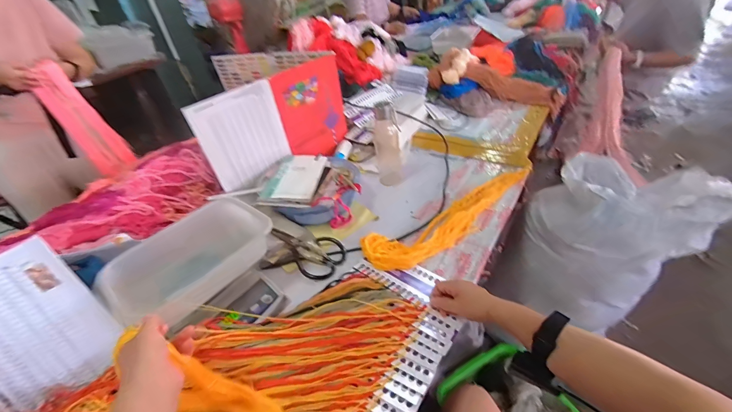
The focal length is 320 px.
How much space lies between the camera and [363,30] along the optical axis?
1409 mm

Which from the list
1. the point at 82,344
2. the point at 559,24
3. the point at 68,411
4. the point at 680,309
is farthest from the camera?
the point at 559,24

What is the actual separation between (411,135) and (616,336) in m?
1.029

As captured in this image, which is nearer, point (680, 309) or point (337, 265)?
point (337, 265)

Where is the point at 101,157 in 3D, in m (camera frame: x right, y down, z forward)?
(-0.891, -0.163, 1.072)

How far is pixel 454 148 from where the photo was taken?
1092 mm

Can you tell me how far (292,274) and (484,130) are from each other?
0.735m

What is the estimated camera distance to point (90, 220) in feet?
2.654

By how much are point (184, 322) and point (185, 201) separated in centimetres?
41.8

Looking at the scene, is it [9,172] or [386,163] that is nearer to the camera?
[386,163]

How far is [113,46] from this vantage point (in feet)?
5.655

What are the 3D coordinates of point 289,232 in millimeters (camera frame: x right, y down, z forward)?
(-184, 64, 764)

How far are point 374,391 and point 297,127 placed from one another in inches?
27.80

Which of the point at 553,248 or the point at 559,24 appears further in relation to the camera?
the point at 559,24

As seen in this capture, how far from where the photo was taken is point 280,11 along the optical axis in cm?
242.1

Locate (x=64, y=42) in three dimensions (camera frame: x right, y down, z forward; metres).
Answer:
(-0.995, -0.539, 1.051)

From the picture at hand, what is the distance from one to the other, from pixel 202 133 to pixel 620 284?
106.9 cm

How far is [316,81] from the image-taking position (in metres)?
0.904

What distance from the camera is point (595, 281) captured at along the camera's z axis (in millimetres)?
797

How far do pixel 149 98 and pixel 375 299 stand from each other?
2.349 m

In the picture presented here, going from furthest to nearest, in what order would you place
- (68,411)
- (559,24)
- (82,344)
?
1. (559,24)
2. (82,344)
3. (68,411)

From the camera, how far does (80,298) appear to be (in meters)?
0.540

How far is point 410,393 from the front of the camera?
0.486m
